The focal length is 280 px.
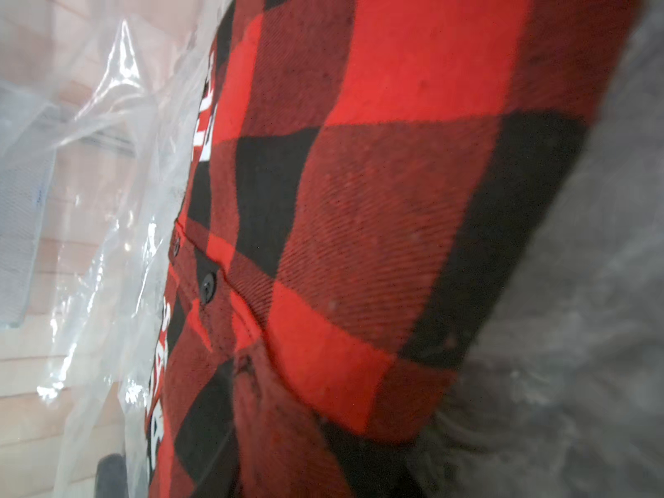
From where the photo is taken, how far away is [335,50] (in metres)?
0.066

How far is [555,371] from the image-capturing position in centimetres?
6.0

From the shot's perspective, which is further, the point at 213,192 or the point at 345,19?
the point at 213,192

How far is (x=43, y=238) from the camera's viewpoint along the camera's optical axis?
1.437ft

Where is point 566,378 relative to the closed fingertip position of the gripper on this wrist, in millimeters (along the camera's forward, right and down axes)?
(-36, 53, -26)

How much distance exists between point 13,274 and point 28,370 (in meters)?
0.162

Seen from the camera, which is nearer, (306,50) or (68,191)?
(306,50)

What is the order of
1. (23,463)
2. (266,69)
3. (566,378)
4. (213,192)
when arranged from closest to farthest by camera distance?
(566,378), (266,69), (213,192), (23,463)

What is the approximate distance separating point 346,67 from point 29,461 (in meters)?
0.679

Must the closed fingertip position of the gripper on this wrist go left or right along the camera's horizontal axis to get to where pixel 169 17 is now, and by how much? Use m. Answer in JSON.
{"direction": "left", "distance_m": 0.225}

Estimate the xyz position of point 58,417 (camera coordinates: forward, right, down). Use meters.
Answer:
(0.429, -0.459, 0.264)

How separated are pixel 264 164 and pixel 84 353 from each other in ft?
1.994

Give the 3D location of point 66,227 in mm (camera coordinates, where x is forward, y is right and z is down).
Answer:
(465, -485, -36)

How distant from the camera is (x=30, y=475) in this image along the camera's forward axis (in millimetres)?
394

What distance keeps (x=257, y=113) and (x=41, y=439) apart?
63.8 centimetres

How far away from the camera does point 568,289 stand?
59 millimetres

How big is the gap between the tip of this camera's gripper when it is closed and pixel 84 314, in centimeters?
59.5

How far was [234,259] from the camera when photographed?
9.6cm

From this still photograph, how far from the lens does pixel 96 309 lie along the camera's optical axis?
489 mm

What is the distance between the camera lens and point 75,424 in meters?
0.438

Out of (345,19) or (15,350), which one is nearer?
(345,19)

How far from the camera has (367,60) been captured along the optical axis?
5.9cm

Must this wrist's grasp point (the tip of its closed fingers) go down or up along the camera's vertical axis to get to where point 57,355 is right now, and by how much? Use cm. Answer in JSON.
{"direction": "down", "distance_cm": 12.4}

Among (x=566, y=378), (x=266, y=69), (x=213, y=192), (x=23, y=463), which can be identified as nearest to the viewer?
(x=566, y=378)

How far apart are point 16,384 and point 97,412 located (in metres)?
0.125

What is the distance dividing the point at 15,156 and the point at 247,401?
59.6 centimetres

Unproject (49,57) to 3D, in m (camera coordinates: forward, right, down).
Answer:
(0.380, -0.427, -0.270)
